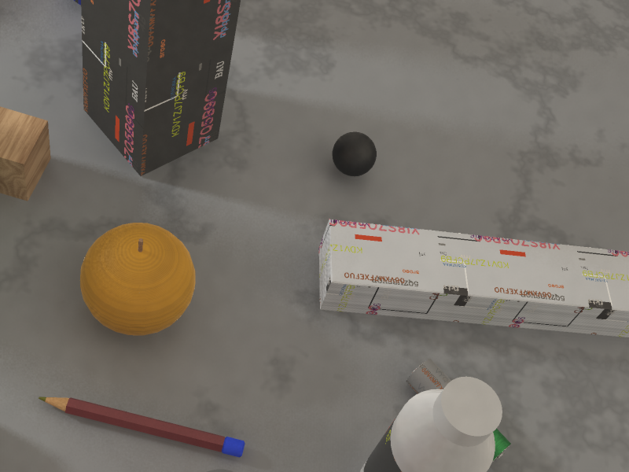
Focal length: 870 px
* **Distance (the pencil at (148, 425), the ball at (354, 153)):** 23.8 cm.
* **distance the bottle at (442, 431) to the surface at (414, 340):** 16.0 cm.
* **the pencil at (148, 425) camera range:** 49.3 cm.
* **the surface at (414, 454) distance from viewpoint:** 42.6 cm.
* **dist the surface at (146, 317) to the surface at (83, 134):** 17.8 cm.
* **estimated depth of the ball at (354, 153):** 61.4 cm.
